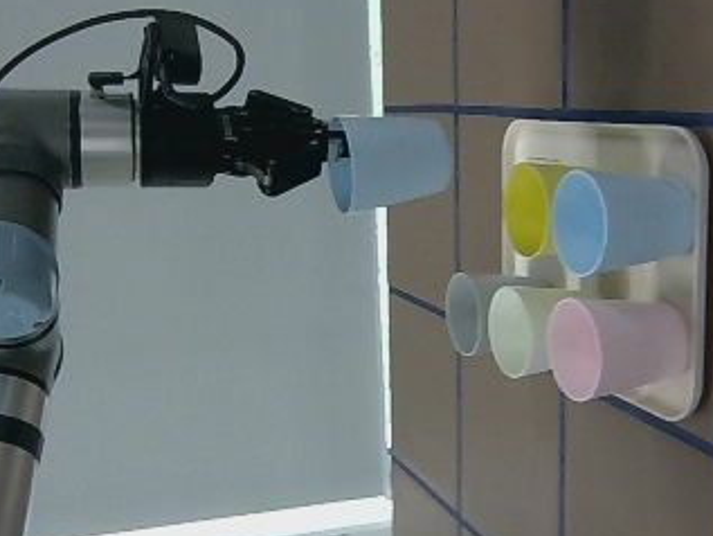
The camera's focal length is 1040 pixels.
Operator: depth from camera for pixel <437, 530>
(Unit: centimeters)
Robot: Roughly 132.0 centimeters.
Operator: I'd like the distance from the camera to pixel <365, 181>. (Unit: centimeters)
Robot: Its depth is about 81.2 centimeters.
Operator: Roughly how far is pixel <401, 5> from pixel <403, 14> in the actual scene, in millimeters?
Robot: Somewhere around 14 millimeters.
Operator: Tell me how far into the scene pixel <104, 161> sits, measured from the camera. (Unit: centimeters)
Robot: Close to 76.2 centimeters.
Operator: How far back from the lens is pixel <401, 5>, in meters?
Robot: Pixel <401, 5> sits about 1.284 meters away.
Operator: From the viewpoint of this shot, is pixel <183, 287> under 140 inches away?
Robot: Yes
